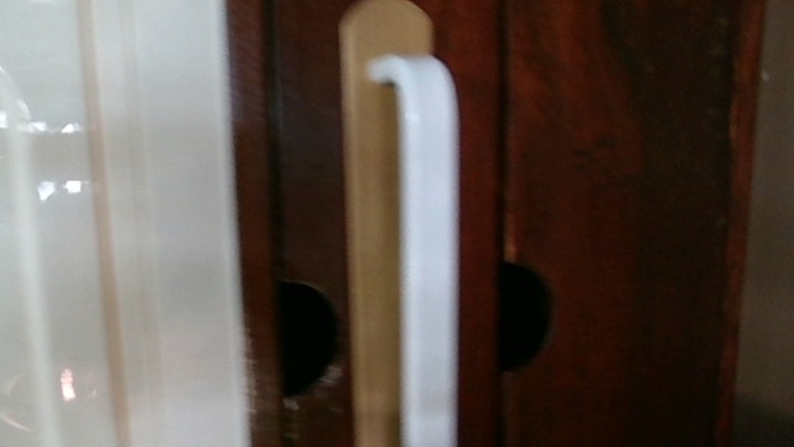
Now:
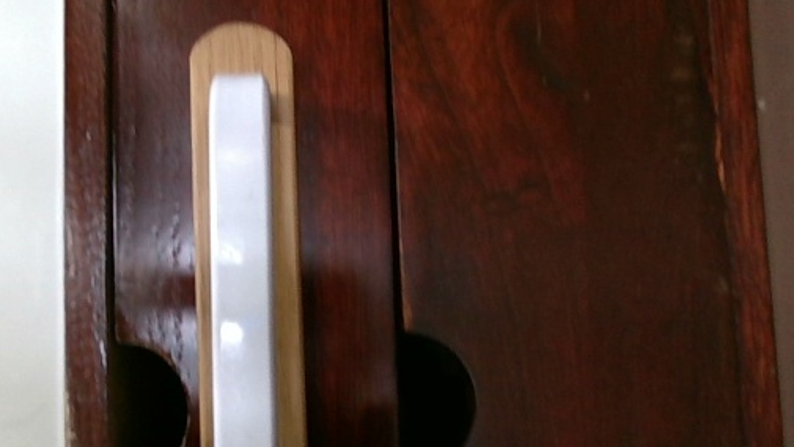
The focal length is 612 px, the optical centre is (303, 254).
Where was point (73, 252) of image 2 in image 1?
[242, 207]
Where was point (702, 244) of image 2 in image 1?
[712, 187]
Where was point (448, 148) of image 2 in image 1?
[546, 111]
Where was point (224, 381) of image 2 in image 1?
[416, 317]
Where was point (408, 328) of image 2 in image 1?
[511, 260]
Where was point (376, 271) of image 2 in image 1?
[488, 214]
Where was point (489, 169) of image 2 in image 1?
[575, 128]
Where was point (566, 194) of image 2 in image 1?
[627, 149]
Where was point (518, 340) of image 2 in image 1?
[584, 264]
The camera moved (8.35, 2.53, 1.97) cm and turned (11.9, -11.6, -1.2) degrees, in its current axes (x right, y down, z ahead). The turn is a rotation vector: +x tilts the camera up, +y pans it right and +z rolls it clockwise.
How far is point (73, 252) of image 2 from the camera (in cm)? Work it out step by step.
Match in image 1: (242, 207)
Lens distortion: small
Corrected for the turn = (242, 207) rotated by (-11.9, 11.6, 1.2) degrees = (366, 335)
Shift in x = 366 - 73 = 293 px
Pixels from centre = 366 - 303 = 63 px
Depth = (focal length × move right - pixels from centre × move ahead) / shift = (612 × 8.35 - 63 × 1.97) / 293 = (5110.2 - 124.11) / 293 = 4986.09 / 293 = 17.0 cm
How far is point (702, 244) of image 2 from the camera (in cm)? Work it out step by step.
Match in image 1: (712, 187)
Lens distortion: small
Corrected for the turn = (712, 187) rotated by (-11.9, 11.6, 1.2) degrees = (923, 326)
Shift in x = 923 - 702 = 221 px
Pixels from centre = 923 - 303 = 620 px
Depth = (focal length × move right - pixels from centre × move ahead) / shift = (612 × 8.35 - 620 × 1.97) / 221 = (5110.2 - 1221.4) / 221 = 3888.8 / 221 = 17.6 cm
